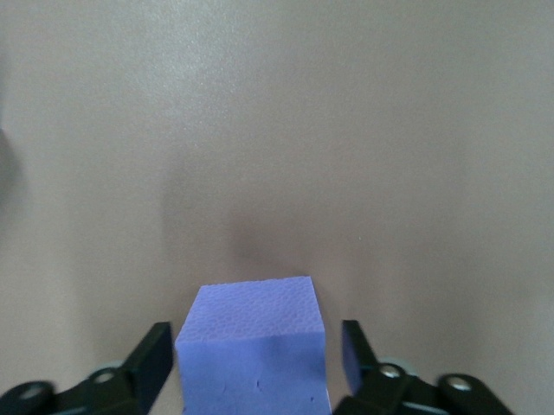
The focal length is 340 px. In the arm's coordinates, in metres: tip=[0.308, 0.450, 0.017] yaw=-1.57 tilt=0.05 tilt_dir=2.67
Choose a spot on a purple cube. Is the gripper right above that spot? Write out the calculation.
Purple cube: at (254, 350)
Where the gripper would land: (257, 330)
Offset right in the image ≈ 0.002 m
Offset up in the image ≈ 0.013 m (measured in the arm's xy plane; from this camera angle, the point appears below the landing spot)
Image right, in the arm's axes = (cos(yaw), sin(yaw)) = (cos(-1.57), sin(-1.57)) = (0.001, -1.000)
Image up, in the arm's axes = (-sin(yaw), cos(yaw)) = (1.000, 0.001)
Move = offset right × image right + offset up × image up = 0.002 × (0.001, -1.000) + 0.013 × (1.000, 0.001) = (0.013, -0.002) m
Goal = tip + move = (0.308, 0.450) + (0.013, -0.002) = (0.321, 0.448) m
Length of the move = √(0.013² + (-0.002)²) = 0.013 m
Lined up (within 0.02 m)? 0.013 < 0.02, so yes
